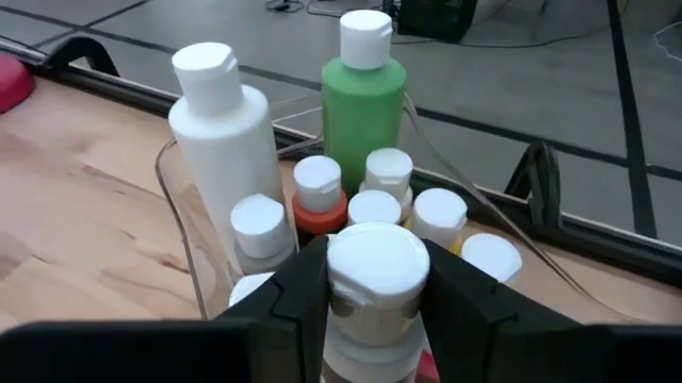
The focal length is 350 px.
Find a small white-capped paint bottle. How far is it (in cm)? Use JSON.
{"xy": [437, 222], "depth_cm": 17.2}
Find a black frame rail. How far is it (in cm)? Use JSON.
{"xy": [626, 250], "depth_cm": 26.5}
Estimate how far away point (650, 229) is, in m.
1.36
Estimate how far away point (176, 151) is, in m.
0.36
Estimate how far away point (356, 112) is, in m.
0.19
